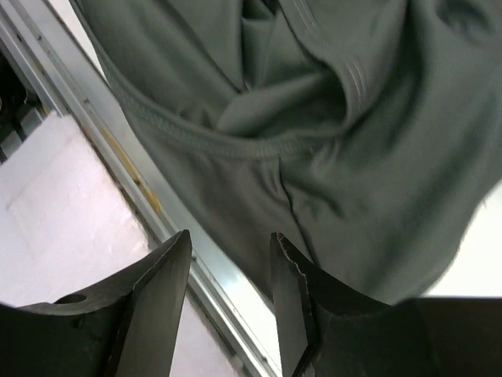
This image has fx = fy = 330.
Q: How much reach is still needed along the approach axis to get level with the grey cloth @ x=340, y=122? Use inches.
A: roughly 2.1 inches
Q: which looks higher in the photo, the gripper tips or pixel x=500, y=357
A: the gripper tips
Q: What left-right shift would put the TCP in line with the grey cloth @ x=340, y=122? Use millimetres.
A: 54 millimetres to the right
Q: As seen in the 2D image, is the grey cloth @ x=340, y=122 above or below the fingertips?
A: above
